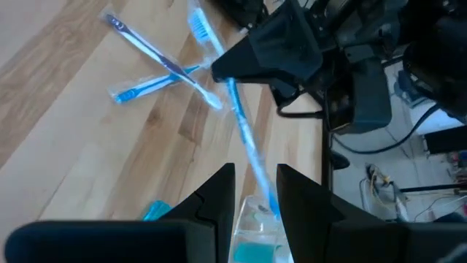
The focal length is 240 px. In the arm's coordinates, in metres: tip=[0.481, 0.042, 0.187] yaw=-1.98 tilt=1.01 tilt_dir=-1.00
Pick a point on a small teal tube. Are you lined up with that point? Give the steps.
Small teal tube: at (254, 252)
Going straight down, the gripper lands at: (116, 208)
Gap right in the picture ≈ 0.164 m
Gap up in the picture ≈ -0.044 m
Picture right, in the arm's axes = (cos(yaw), sin(yaw)) = (cos(-1.98), sin(-1.98)) = (-0.398, -0.917)
Picture up, in the arm's axes = (-sin(yaw), cos(yaw)) = (0.917, -0.398)
Move = gap right · picture right + gap up · picture up = 0.164 · (-0.398, -0.917) + (-0.044) · (0.917, -0.398) = (-0.106, -0.133) m
New position = tip + move = (0.481, 0.042) + (-0.106, -0.133) = (0.375, -0.091) m
Length of the move = √((-0.106)² + (-0.133)²) = 0.170 m
Lined up (within 0.02 m)? 0.170 ≥ 0.02, so no
